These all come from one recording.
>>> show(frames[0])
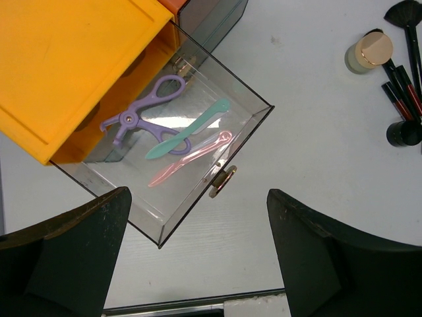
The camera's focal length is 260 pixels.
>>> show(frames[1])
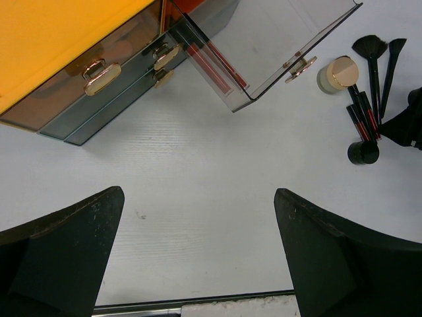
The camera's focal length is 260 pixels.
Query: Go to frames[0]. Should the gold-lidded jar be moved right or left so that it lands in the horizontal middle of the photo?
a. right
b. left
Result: b. left
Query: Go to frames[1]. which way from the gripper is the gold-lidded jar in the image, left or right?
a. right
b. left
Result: a. right
